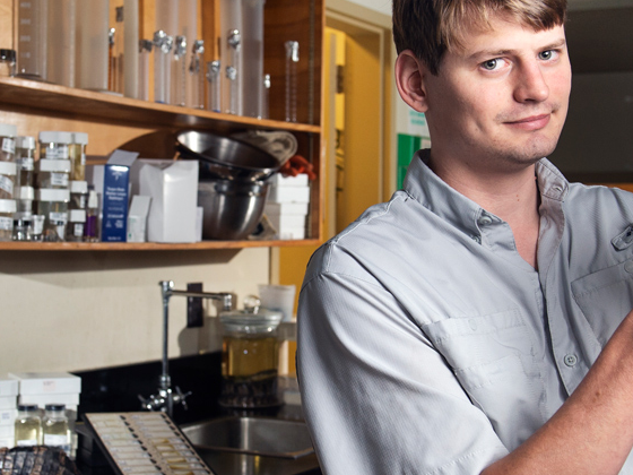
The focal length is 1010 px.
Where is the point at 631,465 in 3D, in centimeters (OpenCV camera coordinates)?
(33, 24, 105)

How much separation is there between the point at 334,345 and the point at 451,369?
0.40ft

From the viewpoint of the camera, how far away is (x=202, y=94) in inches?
108

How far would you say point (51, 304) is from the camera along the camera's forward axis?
2.60 m

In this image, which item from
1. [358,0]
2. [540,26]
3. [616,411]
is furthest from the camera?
[358,0]

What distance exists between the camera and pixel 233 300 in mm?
2927

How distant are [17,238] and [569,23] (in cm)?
368

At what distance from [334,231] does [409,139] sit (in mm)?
603

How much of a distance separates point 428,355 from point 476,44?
0.32 metres

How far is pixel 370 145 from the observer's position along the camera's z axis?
14.5 feet

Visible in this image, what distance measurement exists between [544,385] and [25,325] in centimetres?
175

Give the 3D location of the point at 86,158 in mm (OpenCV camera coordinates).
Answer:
(-599, -204, 2615)

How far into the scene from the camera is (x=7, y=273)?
246 cm

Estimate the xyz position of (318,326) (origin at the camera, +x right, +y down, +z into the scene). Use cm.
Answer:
(0, 9, 104)

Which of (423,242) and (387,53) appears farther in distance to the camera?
(387,53)

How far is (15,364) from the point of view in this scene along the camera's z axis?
249 cm

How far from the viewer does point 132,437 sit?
2259 mm

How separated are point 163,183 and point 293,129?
1.86 ft

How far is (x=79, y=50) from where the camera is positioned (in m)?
2.29

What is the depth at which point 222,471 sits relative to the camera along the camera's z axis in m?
2.25

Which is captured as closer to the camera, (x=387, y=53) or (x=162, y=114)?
(x=162, y=114)

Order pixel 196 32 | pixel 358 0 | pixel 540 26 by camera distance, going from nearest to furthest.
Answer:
pixel 540 26, pixel 196 32, pixel 358 0

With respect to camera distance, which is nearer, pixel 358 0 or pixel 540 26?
pixel 540 26
